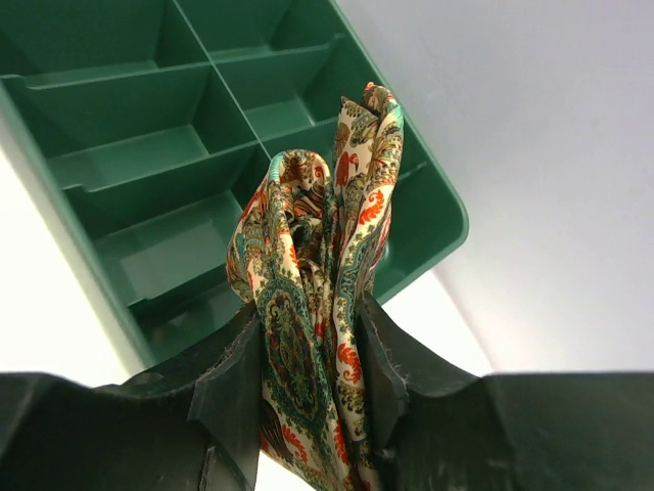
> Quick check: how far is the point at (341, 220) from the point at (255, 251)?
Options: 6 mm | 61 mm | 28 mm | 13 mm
28 mm
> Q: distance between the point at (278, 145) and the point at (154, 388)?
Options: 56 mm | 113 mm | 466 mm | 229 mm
229 mm
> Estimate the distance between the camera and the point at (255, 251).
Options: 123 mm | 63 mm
123 mm
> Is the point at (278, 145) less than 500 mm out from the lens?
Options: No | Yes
Yes
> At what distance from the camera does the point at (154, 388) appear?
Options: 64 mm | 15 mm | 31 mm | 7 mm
64 mm
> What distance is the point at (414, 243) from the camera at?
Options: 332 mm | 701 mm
332 mm
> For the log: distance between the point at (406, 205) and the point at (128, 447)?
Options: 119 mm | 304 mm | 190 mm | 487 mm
304 mm
